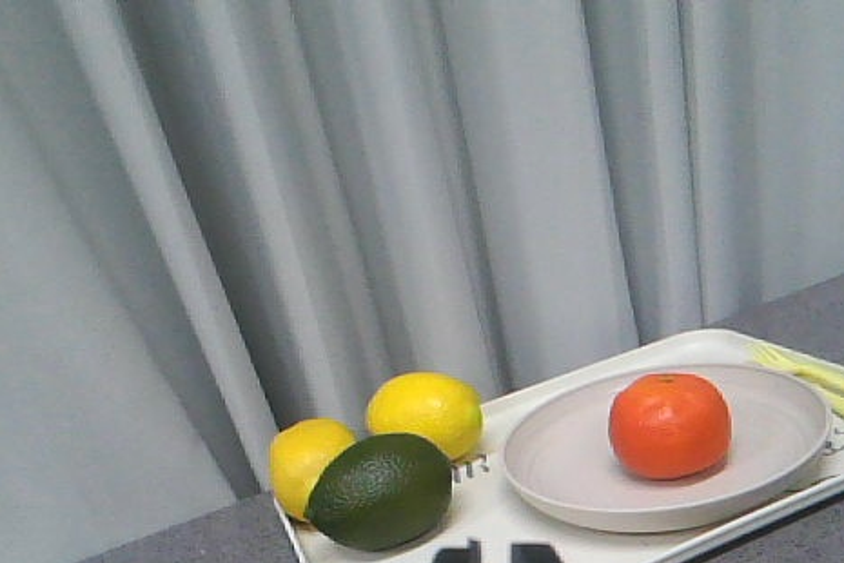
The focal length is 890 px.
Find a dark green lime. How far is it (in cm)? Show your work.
Pixel: (380, 494)
Edge pixels: (313, 492), (451, 492)
Apparent span = 451 - 313 = 138 px
Physical span: about 7.9 cm
Distance from the camera = focal length * physical span / apparent span = 890 * 7.9 / 138 = 50.9 cm
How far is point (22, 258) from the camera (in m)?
0.547
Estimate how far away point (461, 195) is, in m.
0.689
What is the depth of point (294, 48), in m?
0.619
